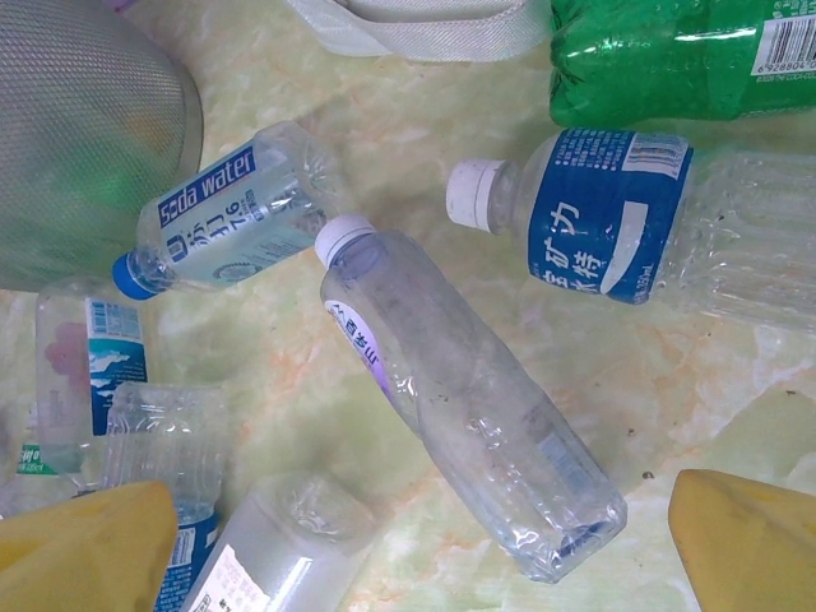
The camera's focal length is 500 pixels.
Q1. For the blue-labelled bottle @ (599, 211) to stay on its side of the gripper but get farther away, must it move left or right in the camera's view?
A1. right

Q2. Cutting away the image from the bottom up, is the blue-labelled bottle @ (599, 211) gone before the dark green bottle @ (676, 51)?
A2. yes

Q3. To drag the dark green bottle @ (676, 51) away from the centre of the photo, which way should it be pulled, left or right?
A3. right

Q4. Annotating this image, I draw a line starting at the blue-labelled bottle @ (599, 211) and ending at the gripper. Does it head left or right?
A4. left

